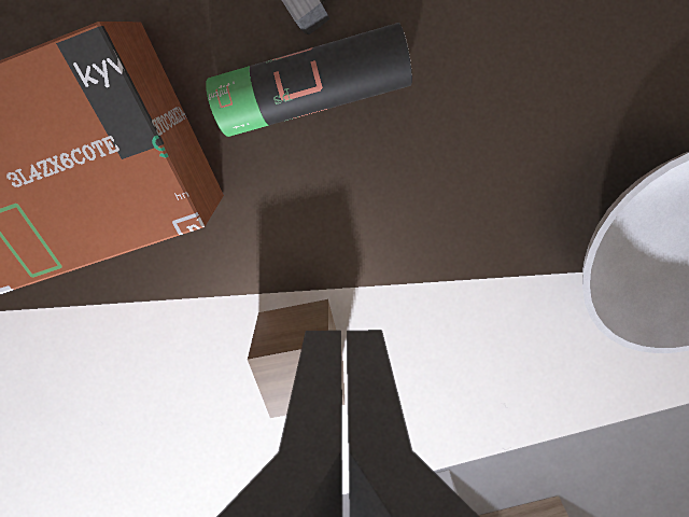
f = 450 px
- the bowl at pixel <643, 263> range from camera: 0.210 meters
- far object point <458, 1> vs the cube at pixel <284, 350>: the cube at pixel <284, 350>
- the bowl at pixel <643, 263> / the cube at pixel <284, 350> distance: 0.168 meters
- the battery at pixel <310, 80> distance from viewpoint: 0.153 meters
